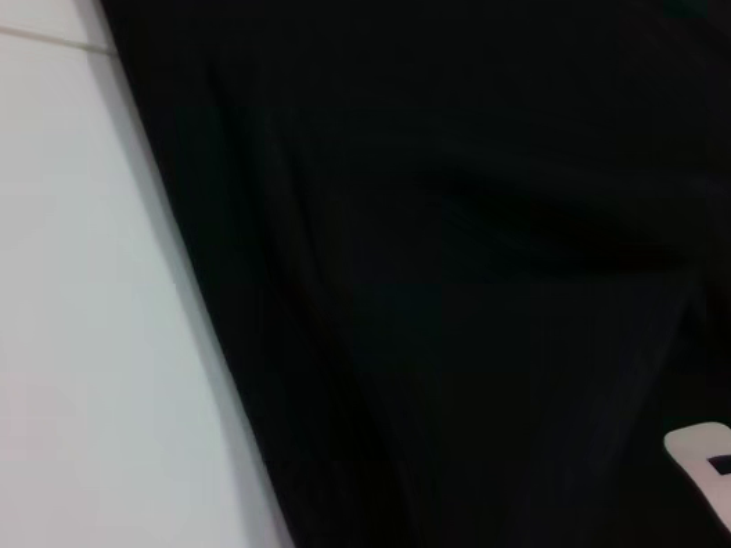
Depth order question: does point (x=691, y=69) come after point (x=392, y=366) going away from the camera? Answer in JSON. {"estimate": true}
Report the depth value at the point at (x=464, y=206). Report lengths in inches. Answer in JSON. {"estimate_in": 12.1}
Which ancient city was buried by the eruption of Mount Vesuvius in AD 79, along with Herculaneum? Pompeii
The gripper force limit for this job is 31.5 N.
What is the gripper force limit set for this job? The gripper force limit is 31.5 N.
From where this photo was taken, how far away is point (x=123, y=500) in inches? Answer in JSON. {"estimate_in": 7.6}
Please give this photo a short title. Dark Folds on White
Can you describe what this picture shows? A dark, softly creased fabric fills most of the view, with a plain white surface along the left and a pale piece poking in at the lower right.
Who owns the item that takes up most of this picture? The photo can't show that.
